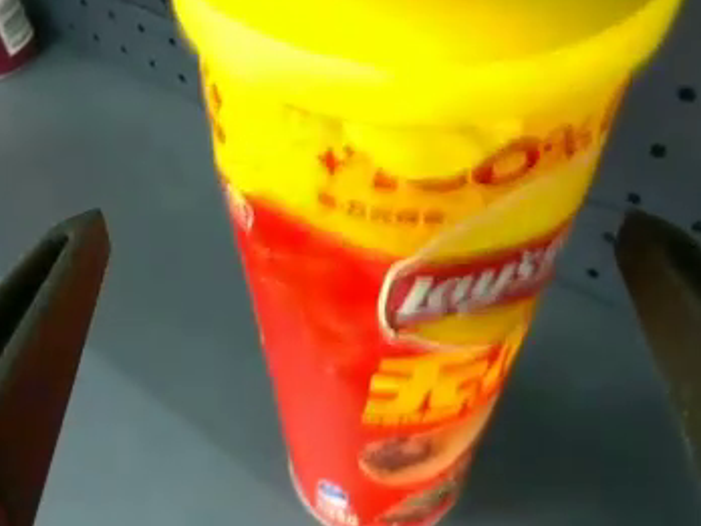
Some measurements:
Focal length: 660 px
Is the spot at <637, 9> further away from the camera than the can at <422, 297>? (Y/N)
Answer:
N
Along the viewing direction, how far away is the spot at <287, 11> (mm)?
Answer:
75 mm
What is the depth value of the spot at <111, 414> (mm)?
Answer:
269 mm
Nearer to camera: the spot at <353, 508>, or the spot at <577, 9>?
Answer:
the spot at <577, 9>
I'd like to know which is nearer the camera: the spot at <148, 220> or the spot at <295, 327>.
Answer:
the spot at <295, 327>
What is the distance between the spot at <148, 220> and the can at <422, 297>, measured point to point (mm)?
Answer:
259 mm
